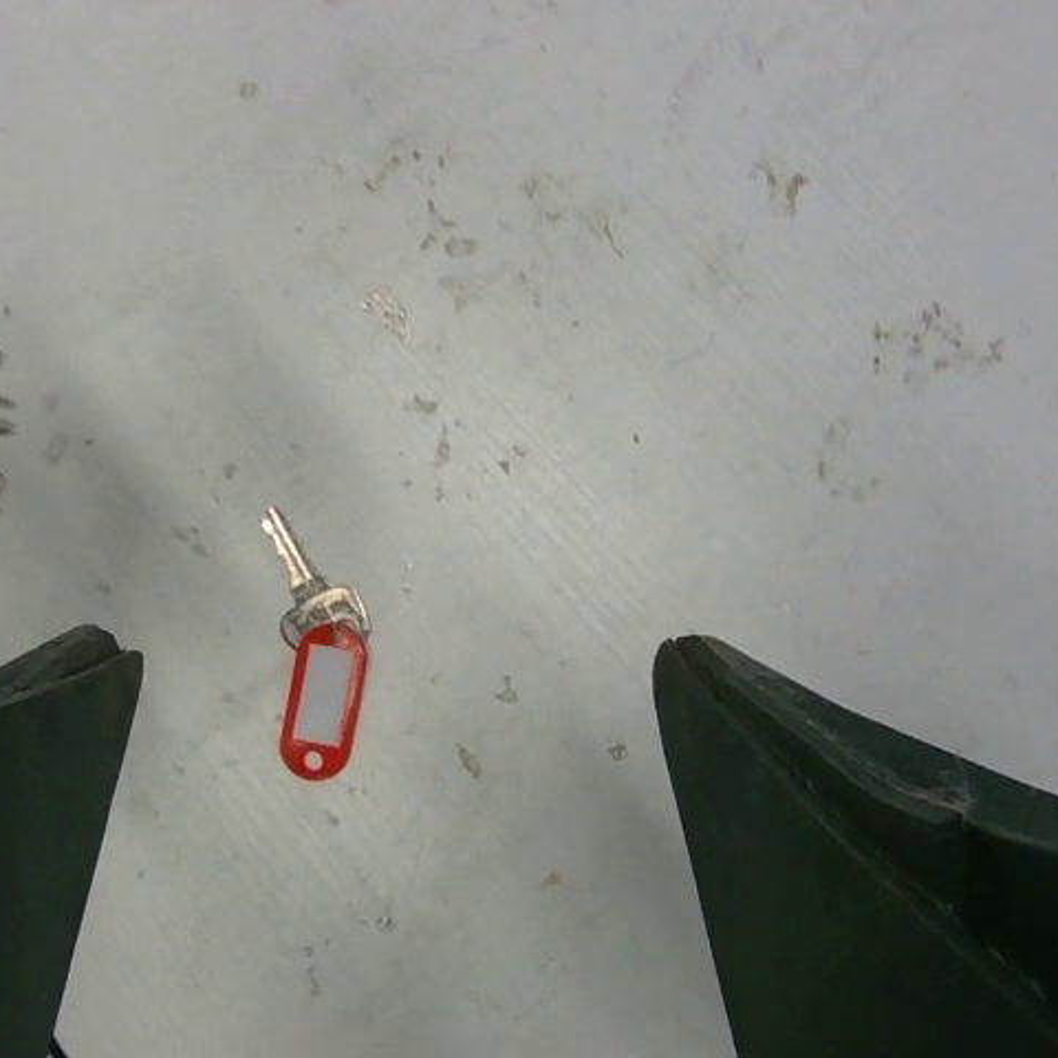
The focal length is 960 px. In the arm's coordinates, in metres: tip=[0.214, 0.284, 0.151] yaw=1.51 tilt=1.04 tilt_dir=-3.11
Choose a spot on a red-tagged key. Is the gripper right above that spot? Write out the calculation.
Red-tagged key: pixel (329, 622)
Going straight down, the gripper lands at: (474, 664)
Offset right in the picture ≈ -0.046 m
Offset up in the picture ≈ 0.013 m
Picture right, in the arm's axes = (cos(yaw), sin(yaw)) = (cos(1.51), sin(1.51)) = (0.061, 0.998)
Picture up, in the arm's axes = (-sin(yaw), cos(yaw)) = (-0.998, 0.061)
Move = offset right × picture right + offset up × picture up = -0.046 × (0.061, 0.998) + 0.013 × (-0.998, 0.061) = (-0.016, -0.045) m
Goal = tip + move = (0.214, 0.284) + (-0.016, -0.045) = (0.198, 0.239) m
Distance to move = √((-0.016)² + (-0.045)²) = 0.048 m
Lined up (within 0.02 m)? 0.048 ≥ 0.02, so no
